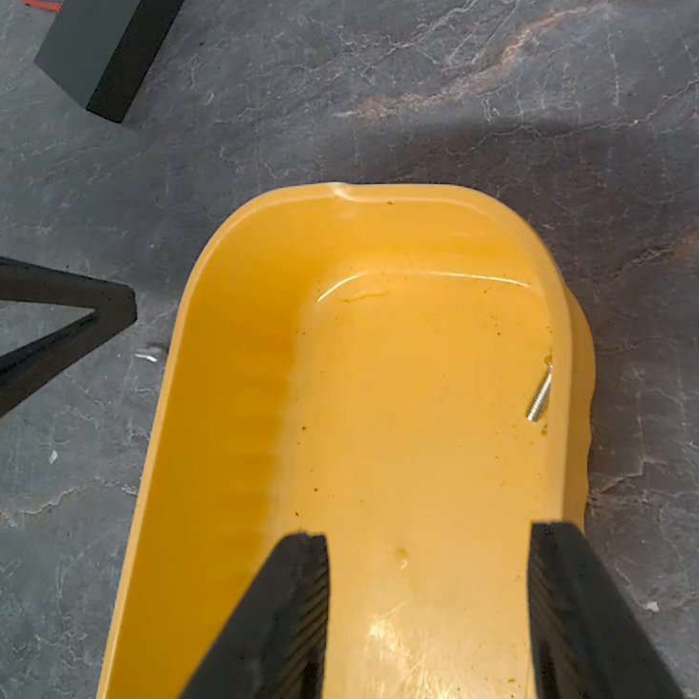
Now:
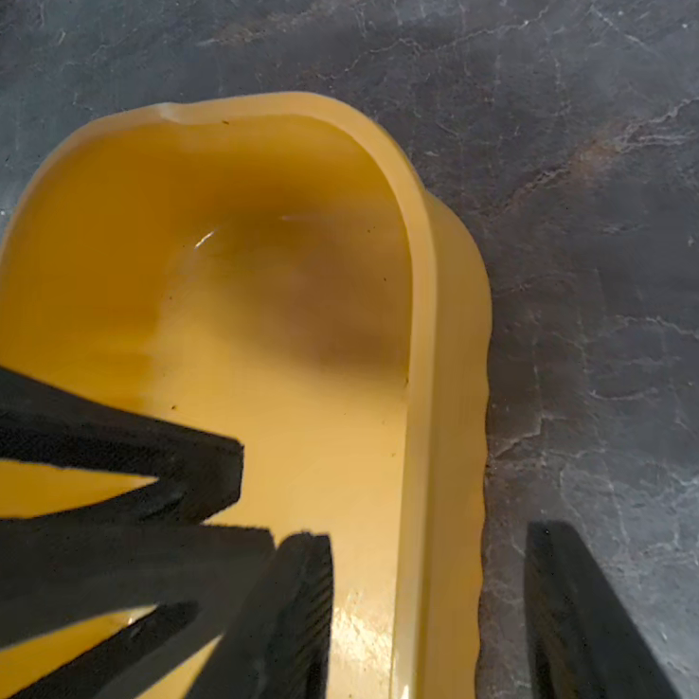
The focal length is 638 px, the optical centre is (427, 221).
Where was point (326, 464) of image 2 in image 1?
[447, 486]
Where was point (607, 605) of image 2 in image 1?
on the gripper
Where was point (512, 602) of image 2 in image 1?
hidden
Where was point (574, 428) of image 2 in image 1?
[672, 472]
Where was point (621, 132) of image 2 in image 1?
out of view
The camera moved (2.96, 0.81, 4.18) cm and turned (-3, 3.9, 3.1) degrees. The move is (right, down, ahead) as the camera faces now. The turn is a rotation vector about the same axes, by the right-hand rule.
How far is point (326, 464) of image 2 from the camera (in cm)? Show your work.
In image 1: (447, 486)
Lens distortion: small, but non-square pixels can throw off triangulation
Estimated depth: about 21.4 cm
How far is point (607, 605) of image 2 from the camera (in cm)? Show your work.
In image 1: it moves with the camera, so can't triangulate
Estimated depth: about 7.7 cm
